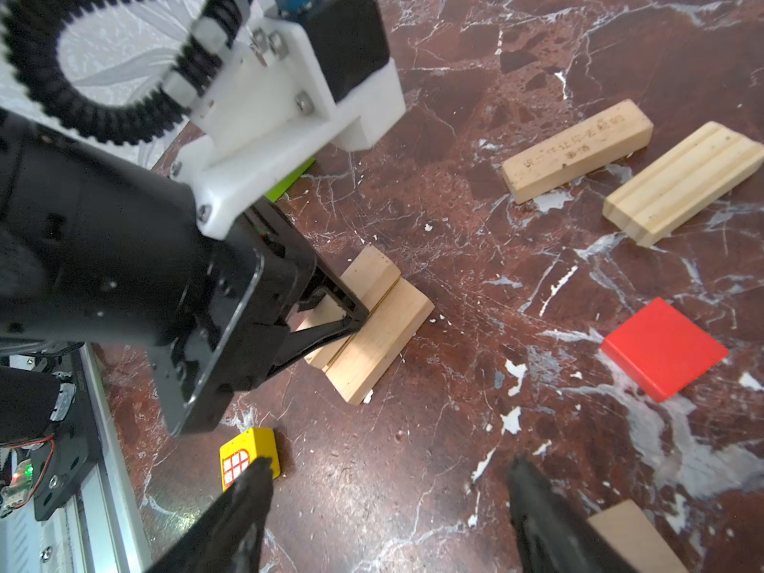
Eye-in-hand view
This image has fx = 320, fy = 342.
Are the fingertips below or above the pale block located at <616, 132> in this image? Below
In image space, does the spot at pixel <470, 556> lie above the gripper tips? No
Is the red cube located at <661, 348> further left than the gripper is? No
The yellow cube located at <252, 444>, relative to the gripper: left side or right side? Left
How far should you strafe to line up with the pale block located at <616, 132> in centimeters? Right by 13.3 centimeters
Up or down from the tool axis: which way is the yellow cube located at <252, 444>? Down
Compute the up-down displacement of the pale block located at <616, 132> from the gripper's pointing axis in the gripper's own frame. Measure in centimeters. Up by 7.9 centimeters
